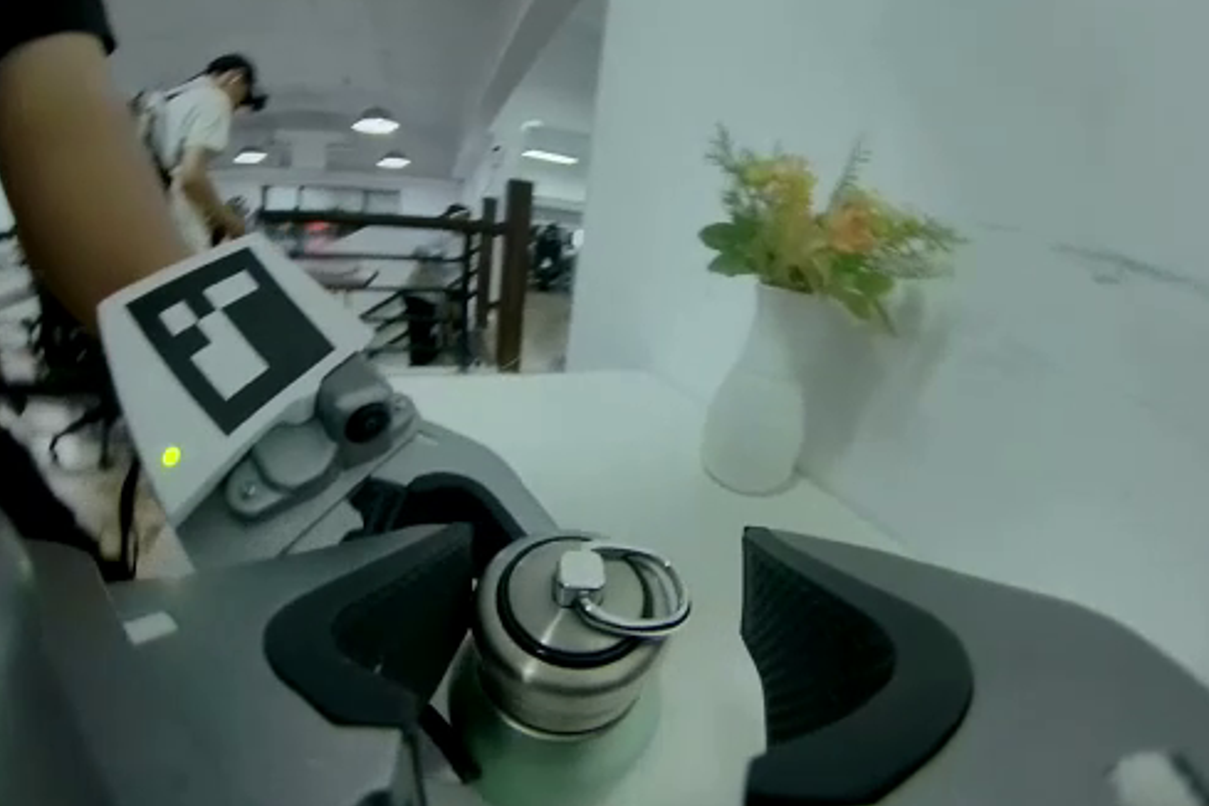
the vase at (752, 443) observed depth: 33.4 cm.
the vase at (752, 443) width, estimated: 8.0 cm.
